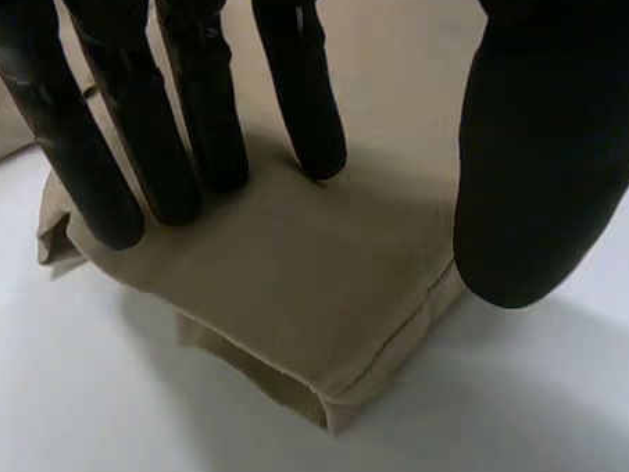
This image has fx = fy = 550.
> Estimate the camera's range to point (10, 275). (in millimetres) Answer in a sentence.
It's about 234 millimeters away.
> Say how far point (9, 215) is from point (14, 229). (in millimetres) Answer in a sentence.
I get 18 millimeters.
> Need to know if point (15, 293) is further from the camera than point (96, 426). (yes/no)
yes
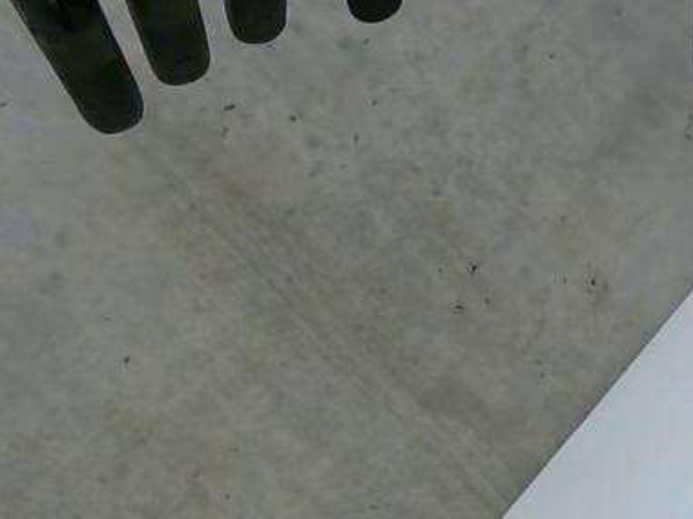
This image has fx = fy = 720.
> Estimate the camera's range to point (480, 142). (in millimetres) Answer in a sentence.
It's about 684 millimeters away.
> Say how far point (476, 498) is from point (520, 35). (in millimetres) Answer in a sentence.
I get 451 millimeters.
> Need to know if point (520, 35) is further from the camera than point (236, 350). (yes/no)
yes
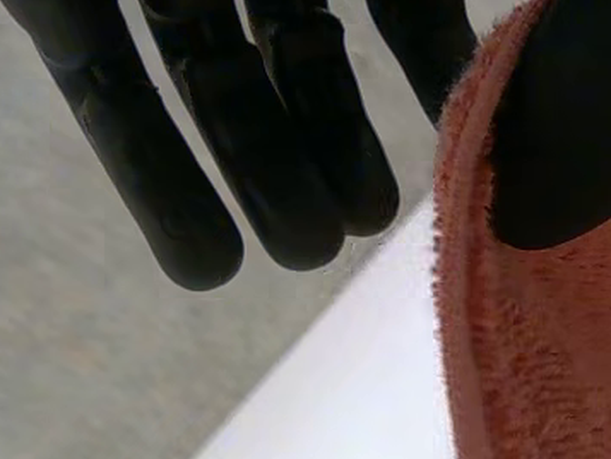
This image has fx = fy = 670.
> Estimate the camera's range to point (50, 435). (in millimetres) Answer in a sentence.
It's about 646 millimeters away.
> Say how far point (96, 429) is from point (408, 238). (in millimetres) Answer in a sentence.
I get 355 millimeters.
